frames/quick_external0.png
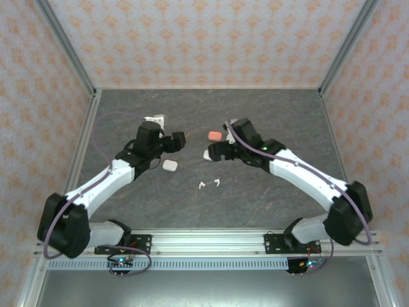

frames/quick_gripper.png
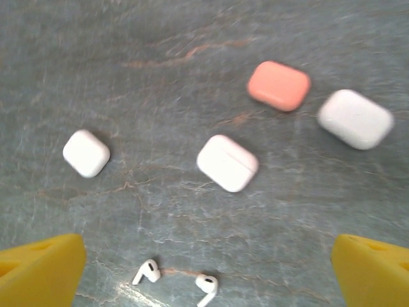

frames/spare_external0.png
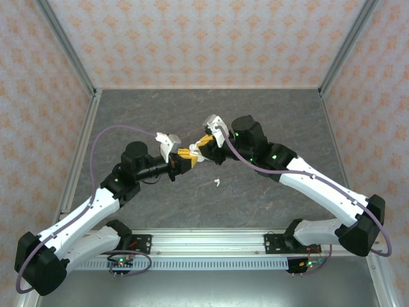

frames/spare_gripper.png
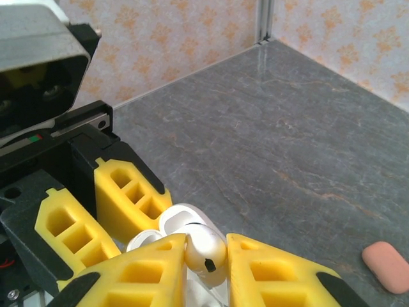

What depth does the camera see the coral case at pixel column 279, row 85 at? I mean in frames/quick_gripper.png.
Somewhere near 25.9 cm.
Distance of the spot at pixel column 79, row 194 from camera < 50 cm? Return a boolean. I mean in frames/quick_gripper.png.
True
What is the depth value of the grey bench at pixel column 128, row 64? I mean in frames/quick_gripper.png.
Depth: 34.0 cm.
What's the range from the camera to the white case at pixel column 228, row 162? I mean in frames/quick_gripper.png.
The white case at pixel column 228, row 162 sits about 25.0 cm away.
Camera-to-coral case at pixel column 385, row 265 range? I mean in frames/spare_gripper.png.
32.2 cm, roughly.
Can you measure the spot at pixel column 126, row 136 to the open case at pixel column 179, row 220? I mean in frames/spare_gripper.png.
The distance is about 46.8 cm.
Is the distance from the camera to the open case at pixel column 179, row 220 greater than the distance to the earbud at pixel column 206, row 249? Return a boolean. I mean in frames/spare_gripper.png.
True
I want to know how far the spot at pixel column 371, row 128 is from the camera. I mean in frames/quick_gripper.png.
The camera is 22.6 cm from the spot at pixel column 371, row 128.
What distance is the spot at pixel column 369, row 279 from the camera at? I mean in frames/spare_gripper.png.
About 33.0 cm.
